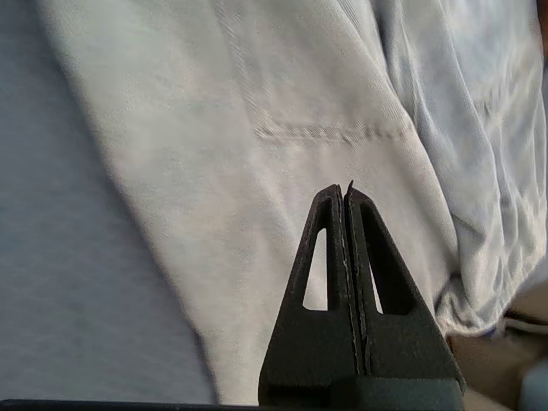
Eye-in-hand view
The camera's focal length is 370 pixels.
the denim at [286, 142] distance from viewpoint = 8.4 inches
direct distance the spot at [347, 309]–the denim at [286, 142] = 5.7 inches
the spot at [487, 88] z distance from camera = 12.2 inches
range to the spot at [226, 153] = 7.5 inches
farther from camera (the spot at [109, 273] vs the spot at [283, 91]) = the spot at [283, 91]
direct distance the spot at [487, 88]–the spot at [283, 91] = 8.5 inches
